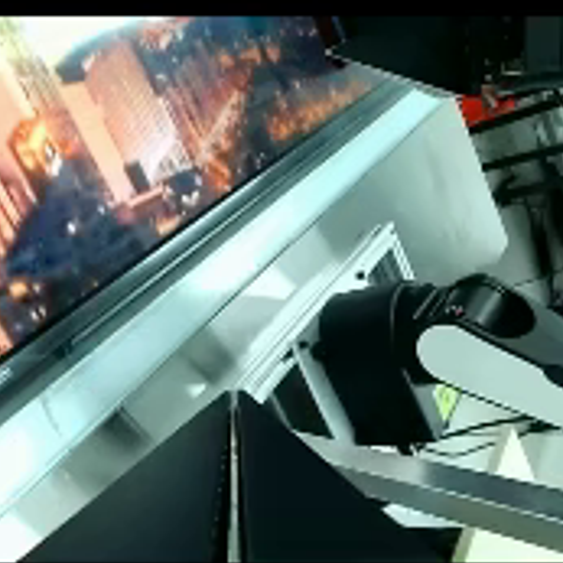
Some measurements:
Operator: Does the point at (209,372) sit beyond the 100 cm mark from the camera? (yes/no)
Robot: No
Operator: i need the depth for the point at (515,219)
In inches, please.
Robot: Around 133.8 in
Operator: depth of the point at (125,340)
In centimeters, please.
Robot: Around 51.5 cm
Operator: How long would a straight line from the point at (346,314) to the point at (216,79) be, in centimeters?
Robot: Around 22.5 cm
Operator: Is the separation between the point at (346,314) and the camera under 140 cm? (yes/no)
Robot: Yes
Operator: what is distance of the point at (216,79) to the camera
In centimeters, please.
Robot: Around 65.7 cm
